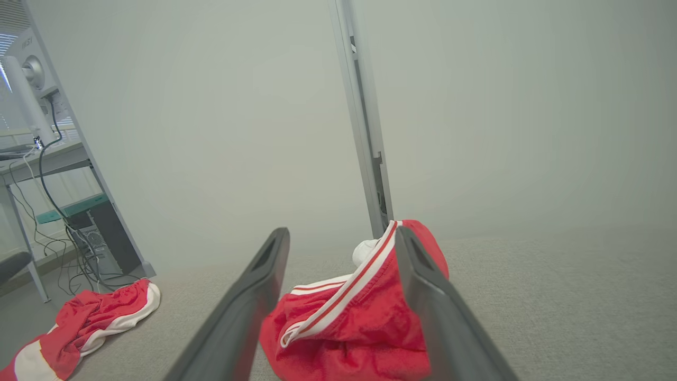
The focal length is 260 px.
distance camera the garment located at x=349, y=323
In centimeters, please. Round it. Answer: That's 22 cm.
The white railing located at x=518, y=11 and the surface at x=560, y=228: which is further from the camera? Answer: I don't see the white railing anywhere in the frame.
